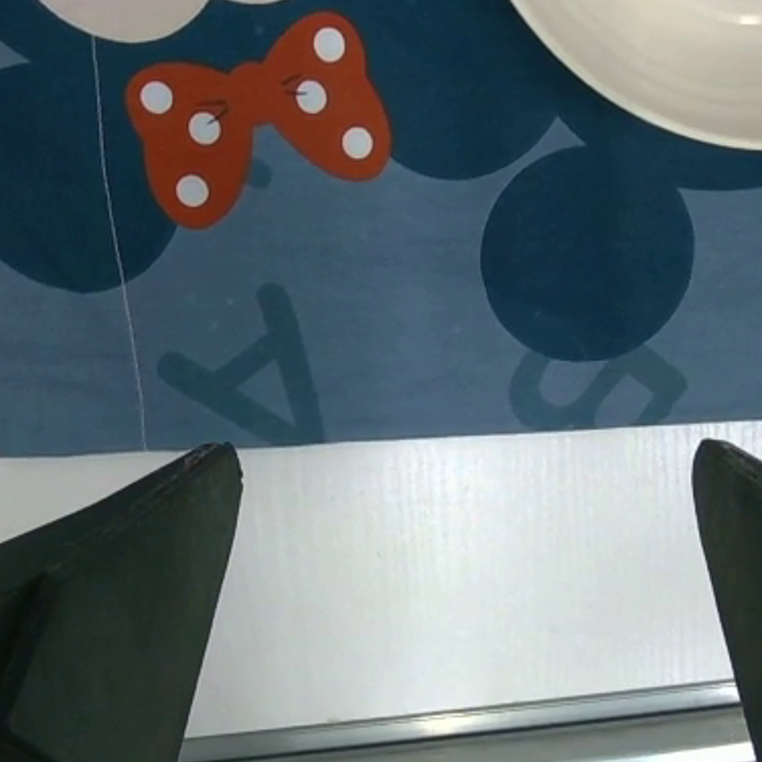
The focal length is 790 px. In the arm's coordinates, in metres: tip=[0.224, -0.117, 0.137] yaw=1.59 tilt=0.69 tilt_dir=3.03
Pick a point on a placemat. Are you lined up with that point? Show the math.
Placemat: at (292, 197)
Where the gripper would land if lowered straight down: (428, 353)
Gap right in the image ≈ -0.043 m
Gap up in the image ≈ 0.052 m
Image right, in the arm's axes = (cos(yaw), sin(yaw)) = (cos(1.59), sin(1.59)) = (-0.019, 1.000)
Image up, in the arm's axes = (-sin(yaw), cos(yaw)) = (-1.000, -0.019)
Move = gap right * image right + gap up * image up = -0.043 * (-0.019, 1.000) + 0.052 * (-1.000, -0.019) = (-0.051, -0.044) m
Goal = tip + move = (0.224, -0.117) + (-0.051, -0.044) = (0.173, -0.161) m
Distance to move = sqrt((-0.051)^2 + (-0.044)^2) = 0.067 m
Lined up (within 0.02 m)? 0.067 >= 0.02, so no
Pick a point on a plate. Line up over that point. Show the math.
Plate: at (752, 11)
Where the gripper would land if lowered straight down: (428, 353)
Gap right in the image ≈ 0.104 m
Gap up in the image ≈ 0.110 m
Image right, in the arm's axes = (cos(yaw), sin(yaw)) = (cos(1.59), sin(1.59)) = (-0.019, 1.000)
Image up, in the arm's axes = (-sin(yaw), cos(yaw)) = (-1.000, -0.019)
Move = gap right * image right + gap up * image up = 0.104 * (-0.019, 1.000) + 0.110 * (-1.000, -0.019) = (-0.112, 0.102) m
Goal = tip + move = (0.224, -0.117) + (-0.112, 0.102) = (0.112, -0.015) m
Distance to move = sqrt((-0.112)^2 + 0.102^2) = 0.151 m
Lined up already (within 0.02 m)? 0.151 >= 0.02, so no
